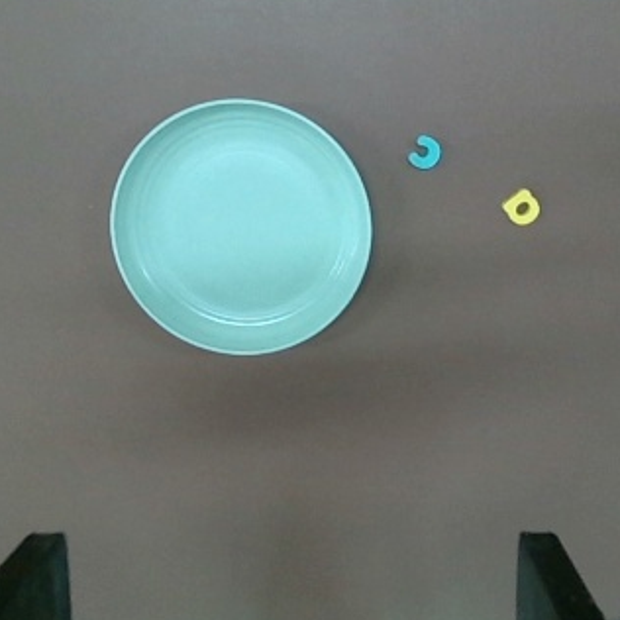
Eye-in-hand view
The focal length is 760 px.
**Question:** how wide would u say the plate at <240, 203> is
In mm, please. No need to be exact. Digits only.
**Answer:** 197

